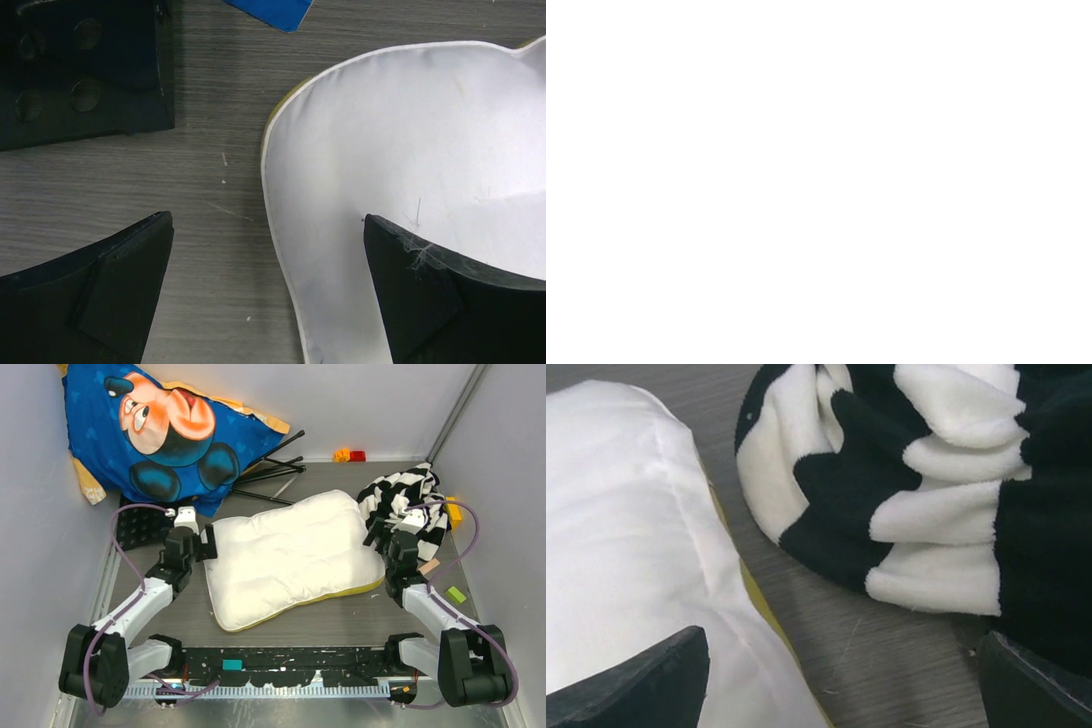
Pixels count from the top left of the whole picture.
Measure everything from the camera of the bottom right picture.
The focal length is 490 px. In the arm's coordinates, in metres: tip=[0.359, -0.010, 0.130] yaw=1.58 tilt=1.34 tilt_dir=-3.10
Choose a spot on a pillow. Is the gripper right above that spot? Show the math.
Pillow: pixel (546, 533)
Spot straight below the gripper: (874, 717)
Offset right in the image ≈ -0.124 m
Offset up in the image ≈ 0.059 m
Image right, in the arm's axes = (cos(yaw), sin(yaw)) = (cos(1.58), sin(1.58)) = (-0.009, 1.000)
Image up, in the arm's axes = (-sin(yaw), cos(yaw)) = (-1.000, -0.009)
Move = offset right × image right + offset up × image up = -0.124 × (-0.009, 1.000) + 0.059 × (-1.000, -0.009) = (-0.058, -0.125) m
New position = tip + move = (0.359, -0.010) + (-0.058, -0.125) = (0.301, -0.135) m
Length of the move = √((-0.058)² + (-0.125)²) = 0.138 m
Lined up (within 0.02 m)? 0.138 ≥ 0.02, so no
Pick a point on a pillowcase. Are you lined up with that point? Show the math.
Pillowcase: pixel (1055, 452)
Spot straight below the gripper: (874, 717)
Offset right in the image ≈ 0.079 m
Offset up in the image ≈ 0.072 m
Image right, in the arm's axes = (cos(yaw), sin(yaw)) = (cos(1.58), sin(1.58)) = (-0.009, 1.000)
Image up, in the arm's axes = (-sin(yaw), cos(yaw)) = (-1.000, -0.009)
Move = offset right × image right + offset up × image up = 0.079 × (-0.009, 1.000) + 0.072 × (-1.000, -0.009) = (-0.073, 0.078) m
New position = tip + move = (0.359, -0.010) + (-0.073, 0.078) = (0.286, 0.068) m
Length of the move = √((-0.073)² + 0.078²) = 0.107 m
Lined up (within 0.02 m)? 0.107 ≥ 0.02, so no
